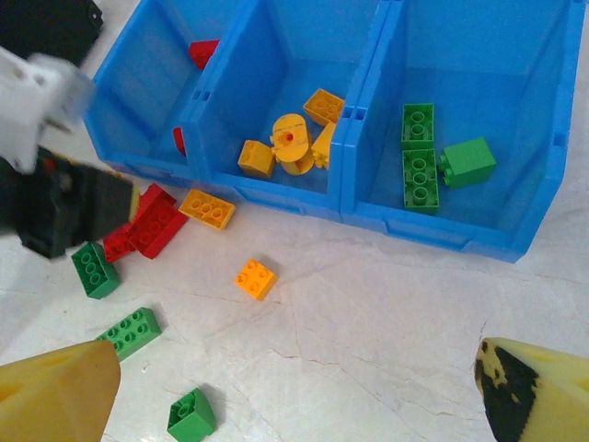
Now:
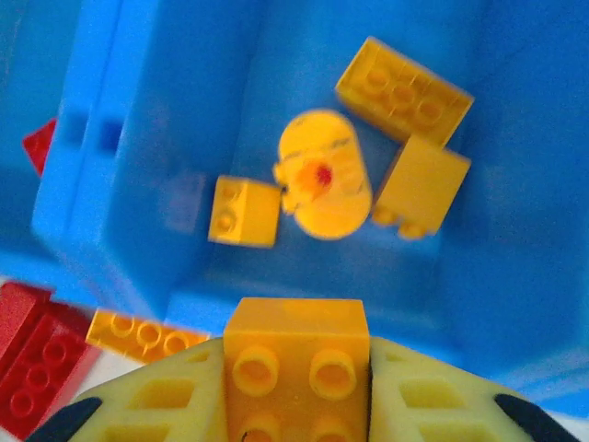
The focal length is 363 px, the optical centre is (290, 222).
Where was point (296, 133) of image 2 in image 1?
[281, 122]
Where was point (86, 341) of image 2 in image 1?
[179, 211]
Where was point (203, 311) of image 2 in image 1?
[228, 178]
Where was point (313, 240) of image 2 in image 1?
[288, 176]
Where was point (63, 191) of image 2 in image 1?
[190, 110]
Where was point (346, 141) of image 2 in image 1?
[301, 124]
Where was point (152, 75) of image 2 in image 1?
[221, 83]
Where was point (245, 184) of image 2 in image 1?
[256, 143]
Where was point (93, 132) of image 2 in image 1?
[201, 95]
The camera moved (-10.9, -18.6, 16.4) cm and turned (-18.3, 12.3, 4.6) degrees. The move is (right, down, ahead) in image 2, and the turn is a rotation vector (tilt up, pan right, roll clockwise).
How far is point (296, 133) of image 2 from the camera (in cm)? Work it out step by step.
In image 1: (281, 122)
Lens distortion: small
Without the rotation = (281, 122) rotated by (18.3, -12.3, -4.6) degrees = (178, -22)
Shift in y = -22 - 133 = -155 px
Pixels from centre = -22 - 222 = -244 px
Depth = (focal length · move down - pixels from centre · move ahead) / shift = (363 · (-18.6) - (-244) · 16.4) / (-155) = (-6751.8 - (-4001.6)) / (-155) = -2750.2 / (-155) = 17.7 cm
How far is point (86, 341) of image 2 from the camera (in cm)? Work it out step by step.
In image 1: (179, 211)
Lens distortion: small
Without the rotation = (179, 211) rotated by (18.3, -12.3, -4.6) degrees = (69, 96)
Shift in y = 96 - 341 = -245 px
Pixels from centre = 96 - 222 = -126 px
Depth = (focal length · move down - pixels from centre · move ahead) / shift = (363 · (-18.6) - (-126) · 16.4) / (-245) = (-6751.8 - (-2066.4)) / (-245) = -4685.4 / (-245) = 19.1 cm
